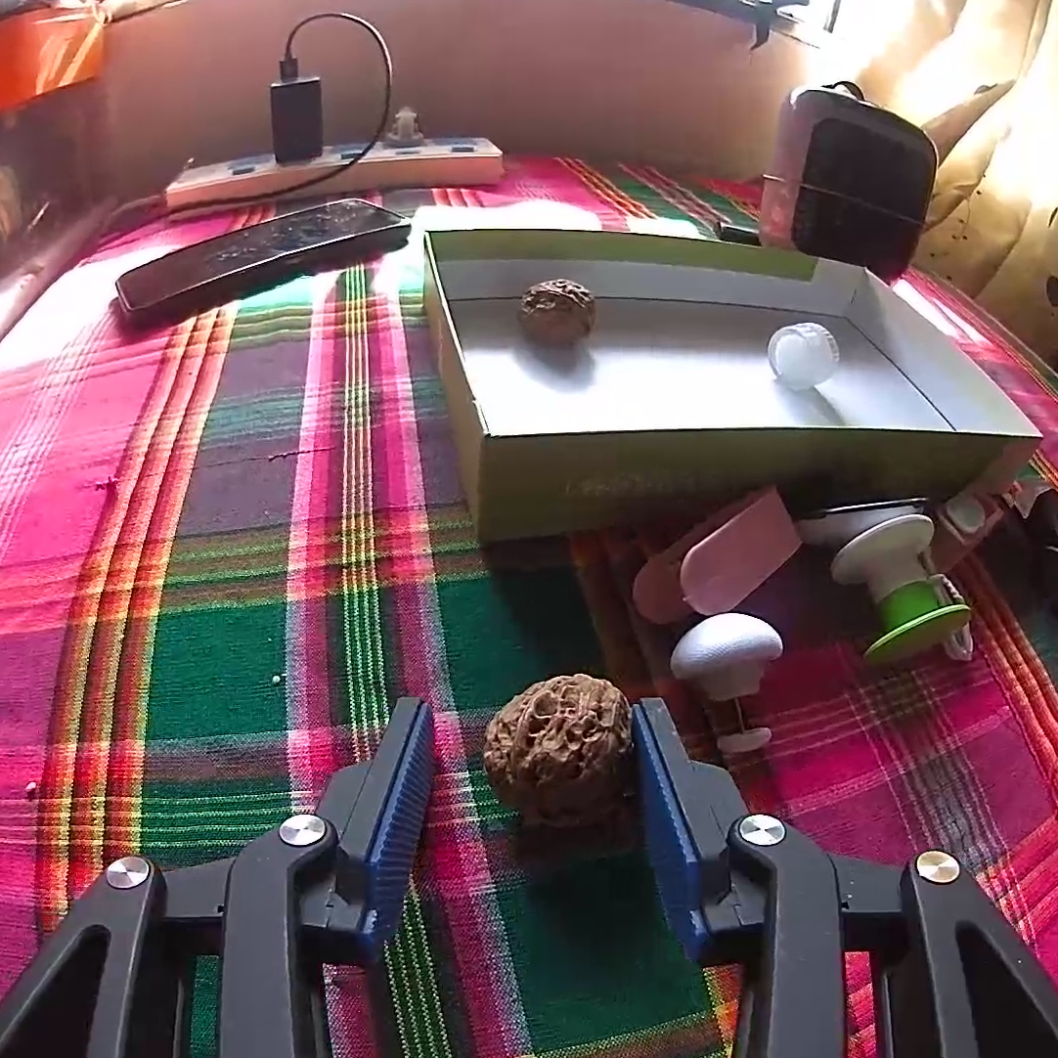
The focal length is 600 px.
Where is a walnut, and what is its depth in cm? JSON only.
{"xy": [558, 747], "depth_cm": 10.6}
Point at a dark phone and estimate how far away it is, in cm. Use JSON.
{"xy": [330, 236], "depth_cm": 27.4}
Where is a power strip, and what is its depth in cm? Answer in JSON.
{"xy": [439, 160], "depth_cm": 37.0}
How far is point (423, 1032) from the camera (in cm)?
8.7
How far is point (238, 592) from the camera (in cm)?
14.6
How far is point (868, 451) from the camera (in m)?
0.162
